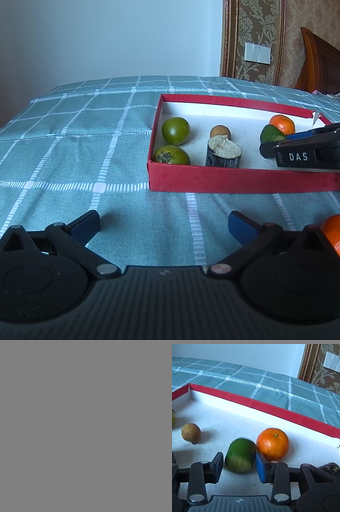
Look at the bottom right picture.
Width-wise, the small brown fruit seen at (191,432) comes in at 28 millimeters.
